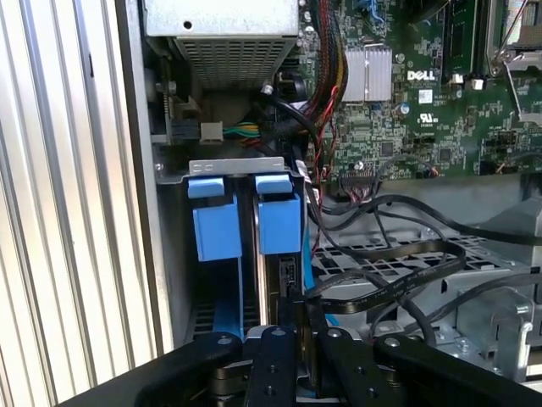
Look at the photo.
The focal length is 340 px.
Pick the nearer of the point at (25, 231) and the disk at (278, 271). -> Pretty sure it's the disk at (278, 271).
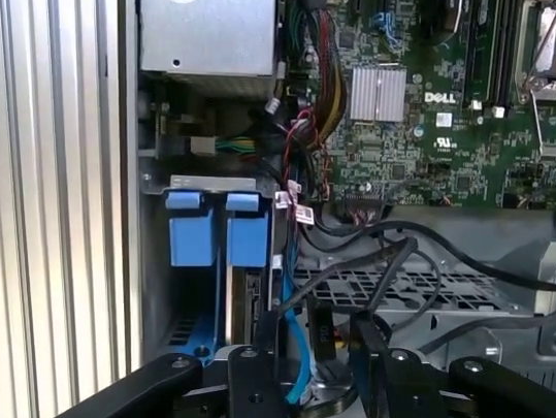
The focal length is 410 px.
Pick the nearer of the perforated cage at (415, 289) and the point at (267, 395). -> Pretty sure it's the point at (267, 395).
